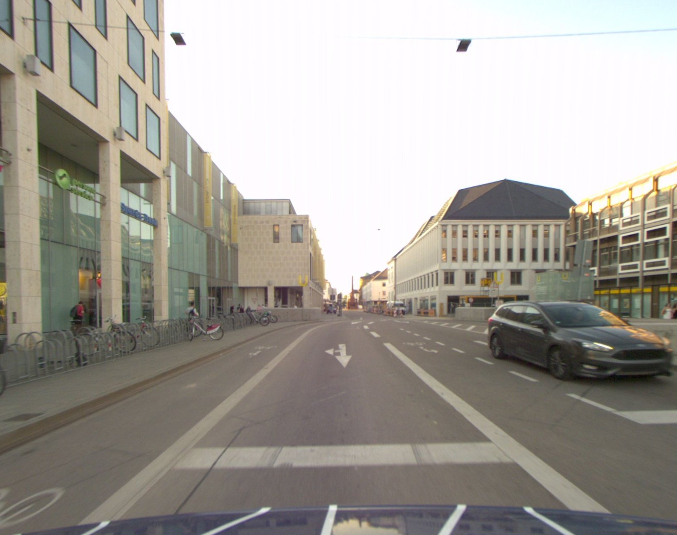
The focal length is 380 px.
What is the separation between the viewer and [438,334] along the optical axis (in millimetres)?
17834

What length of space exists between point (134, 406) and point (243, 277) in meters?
47.7

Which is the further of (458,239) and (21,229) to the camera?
(458,239)

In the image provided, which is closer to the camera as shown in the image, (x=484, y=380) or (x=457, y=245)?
(x=484, y=380)

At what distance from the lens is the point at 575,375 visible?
20.7 ft

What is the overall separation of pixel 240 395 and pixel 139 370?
160 inches

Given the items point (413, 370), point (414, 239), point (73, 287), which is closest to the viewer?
point (413, 370)

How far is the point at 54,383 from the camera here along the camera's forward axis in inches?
313

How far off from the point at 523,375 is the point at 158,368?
8.68m

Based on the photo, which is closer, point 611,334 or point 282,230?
point 611,334

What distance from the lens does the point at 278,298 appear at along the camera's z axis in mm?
55825

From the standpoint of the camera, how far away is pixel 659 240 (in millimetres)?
33125

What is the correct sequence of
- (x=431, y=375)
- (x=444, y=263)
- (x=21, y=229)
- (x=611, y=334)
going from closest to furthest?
(x=611, y=334) < (x=431, y=375) < (x=21, y=229) < (x=444, y=263)

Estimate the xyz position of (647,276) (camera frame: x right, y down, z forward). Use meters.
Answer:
(26.92, 0.93, 33.56)

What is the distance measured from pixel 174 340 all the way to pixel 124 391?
25.6 ft

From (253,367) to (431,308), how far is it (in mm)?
47143

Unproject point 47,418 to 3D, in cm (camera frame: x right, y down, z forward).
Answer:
(-421, 219, 520)

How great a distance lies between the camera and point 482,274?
5293 cm

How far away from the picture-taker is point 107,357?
35.2ft

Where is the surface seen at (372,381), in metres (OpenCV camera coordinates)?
(0.72, 2.40, 7.75)

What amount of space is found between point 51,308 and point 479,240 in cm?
4897

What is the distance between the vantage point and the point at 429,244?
196 feet

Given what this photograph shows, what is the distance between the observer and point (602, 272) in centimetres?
3888
